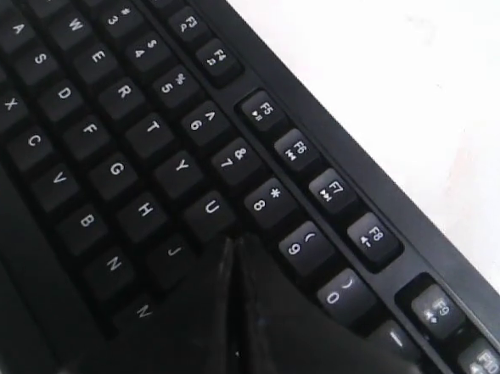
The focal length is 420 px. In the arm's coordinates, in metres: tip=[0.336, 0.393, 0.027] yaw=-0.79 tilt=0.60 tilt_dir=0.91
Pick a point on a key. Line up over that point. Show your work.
Key: at (345, 298)
Where the gripper would land: (235, 287)
Gap right in the picture ≈ 0.034 m
Gap up in the picture ≈ -0.003 m
Picture right, in the arm's axes = (cos(yaw), sin(yaw)) = (cos(-0.79), sin(-0.79)) = (0.704, -0.710)
Picture up, in the arm's axes = (-sin(yaw), cos(yaw)) = (0.710, 0.704)
Move = gap right · picture right + gap up · picture up = 0.034 · (0.704, -0.710) + (-0.003) · (0.710, 0.704) = (0.022, -0.026) m
Target = tip + move = (0.336, 0.393) + (0.022, -0.026) = (0.358, 0.367) m
Distance to move = √(0.022² + (-0.026)²) = 0.034 m
Lined up already (within 0.02 m)? 0.034 ≥ 0.02, so no
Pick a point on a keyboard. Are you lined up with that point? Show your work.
Keyboard: at (135, 129)
Where the gripper would land: (235, 287)
Gap right in the picture ≈ -0.038 m
Gap up in the picture ≈ 0.055 m
Picture right, in the arm's axes = (cos(yaw), sin(yaw)) = (cos(-0.79), sin(-0.79)) = (0.704, -0.710)
Picture up, in the arm's axes = (-sin(yaw), cos(yaw)) = (0.710, 0.704)
Move = gap right · picture right + gap up · picture up = -0.038 · (0.704, -0.710) + 0.055 · (0.710, 0.704) = (0.012, 0.066) m
Target = tip + move = (0.336, 0.393) + (0.012, 0.066) = (0.348, 0.459) m
Distance to move = √(0.012² + 0.066²) = 0.067 m
Lined up (within 0.02 m)? 0.067 ≥ 0.02, so no
